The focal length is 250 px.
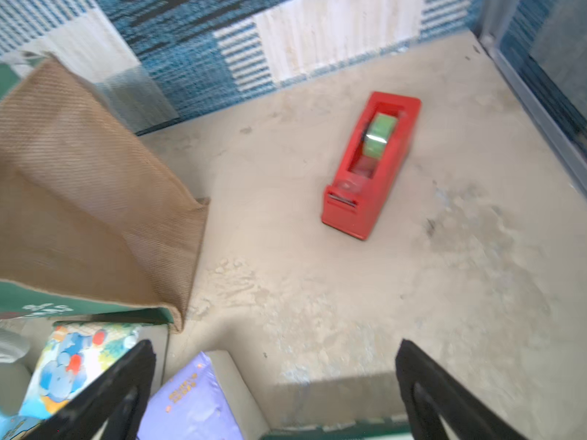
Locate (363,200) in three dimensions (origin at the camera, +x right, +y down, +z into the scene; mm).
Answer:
(70, -19, 256)

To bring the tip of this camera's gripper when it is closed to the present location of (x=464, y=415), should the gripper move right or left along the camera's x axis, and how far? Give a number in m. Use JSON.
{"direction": "right", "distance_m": 0.050}

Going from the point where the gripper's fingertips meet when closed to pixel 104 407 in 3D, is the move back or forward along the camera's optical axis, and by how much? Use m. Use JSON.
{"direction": "back", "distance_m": 0.030}

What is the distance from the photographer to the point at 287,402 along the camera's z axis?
0.259 meters

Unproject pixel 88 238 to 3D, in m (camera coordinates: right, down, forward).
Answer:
(-0.215, 0.018, 0.243)

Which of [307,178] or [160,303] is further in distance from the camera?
[307,178]

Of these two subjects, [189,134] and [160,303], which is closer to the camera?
[160,303]

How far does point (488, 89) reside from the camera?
1.157 ft

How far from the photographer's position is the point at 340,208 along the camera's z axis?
272 millimetres

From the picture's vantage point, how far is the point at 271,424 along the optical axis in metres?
0.254

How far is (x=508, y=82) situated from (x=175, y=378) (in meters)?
0.528

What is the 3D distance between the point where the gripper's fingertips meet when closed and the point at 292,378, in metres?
0.203

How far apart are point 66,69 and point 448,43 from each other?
0.503 m

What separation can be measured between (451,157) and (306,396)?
0.313 meters

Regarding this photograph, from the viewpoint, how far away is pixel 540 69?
14.11 inches

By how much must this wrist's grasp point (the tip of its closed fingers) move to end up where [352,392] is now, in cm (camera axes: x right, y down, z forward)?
(6.4, 11.0, 15.6)

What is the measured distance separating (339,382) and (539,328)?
188 mm

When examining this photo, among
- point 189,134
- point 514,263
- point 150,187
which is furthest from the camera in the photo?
point 189,134

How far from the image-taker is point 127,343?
258 mm

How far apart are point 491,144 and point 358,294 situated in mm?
239

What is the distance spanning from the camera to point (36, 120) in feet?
0.633

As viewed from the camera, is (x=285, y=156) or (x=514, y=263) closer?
(x=514, y=263)

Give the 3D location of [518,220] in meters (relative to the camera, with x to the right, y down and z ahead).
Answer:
(0.238, 0.001, 0.282)

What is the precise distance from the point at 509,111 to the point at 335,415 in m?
0.394

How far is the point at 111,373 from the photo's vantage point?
2.85 inches

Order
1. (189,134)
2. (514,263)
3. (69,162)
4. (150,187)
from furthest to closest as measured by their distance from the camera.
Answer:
(189,134) → (150,187) → (514,263) → (69,162)

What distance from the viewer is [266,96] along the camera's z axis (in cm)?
45.2
